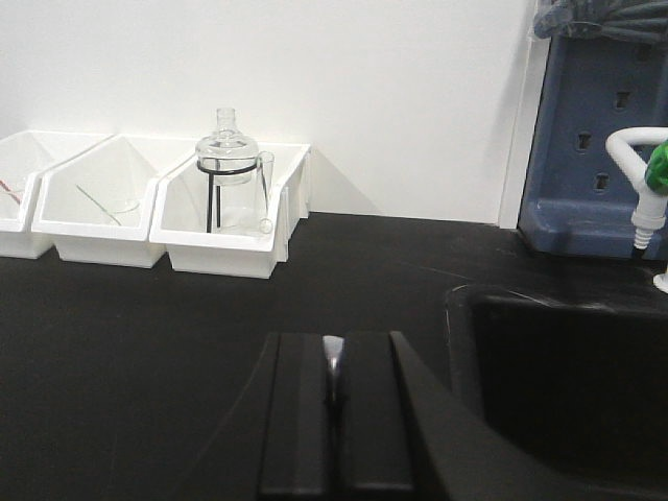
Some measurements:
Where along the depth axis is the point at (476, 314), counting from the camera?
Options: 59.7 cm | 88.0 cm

59.7 cm

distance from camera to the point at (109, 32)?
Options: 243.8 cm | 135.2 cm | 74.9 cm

74.9 cm

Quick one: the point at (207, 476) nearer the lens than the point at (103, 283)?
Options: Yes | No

Yes

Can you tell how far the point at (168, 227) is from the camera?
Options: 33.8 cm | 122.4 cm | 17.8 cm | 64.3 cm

64.3 cm

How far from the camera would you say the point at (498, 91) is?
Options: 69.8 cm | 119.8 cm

69.8 cm

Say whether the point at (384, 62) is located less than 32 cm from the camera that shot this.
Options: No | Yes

No

